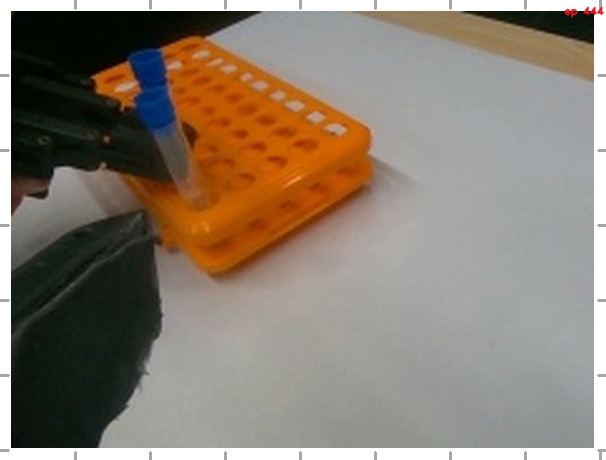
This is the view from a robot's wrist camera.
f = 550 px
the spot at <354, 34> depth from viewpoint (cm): 54
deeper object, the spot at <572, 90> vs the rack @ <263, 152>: spot at <572, 90>
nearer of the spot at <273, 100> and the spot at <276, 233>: spot at <276, 233>
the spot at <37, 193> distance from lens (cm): 31
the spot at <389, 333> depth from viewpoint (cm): 27
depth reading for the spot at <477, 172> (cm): 34
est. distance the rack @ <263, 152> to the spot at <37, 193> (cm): 12
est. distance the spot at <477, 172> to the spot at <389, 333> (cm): 14
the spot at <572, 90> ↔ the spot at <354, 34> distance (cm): 23
